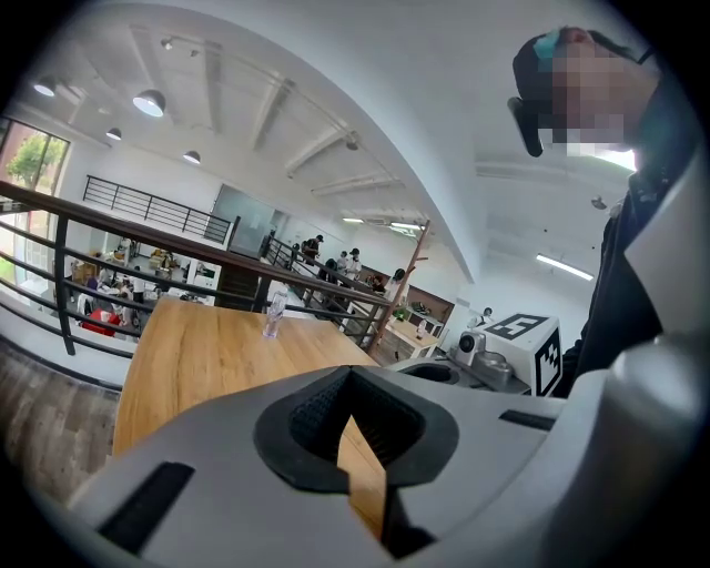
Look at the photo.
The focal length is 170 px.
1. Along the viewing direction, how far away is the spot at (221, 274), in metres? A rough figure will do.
3.1 m
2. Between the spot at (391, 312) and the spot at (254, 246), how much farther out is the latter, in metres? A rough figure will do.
4.5 m
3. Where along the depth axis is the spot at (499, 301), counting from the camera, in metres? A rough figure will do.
3.3 m
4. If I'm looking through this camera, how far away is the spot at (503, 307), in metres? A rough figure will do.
3.2 m
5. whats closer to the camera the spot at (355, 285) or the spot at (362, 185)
The spot at (355, 285)
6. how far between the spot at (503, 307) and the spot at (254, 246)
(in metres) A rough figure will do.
7.8 m
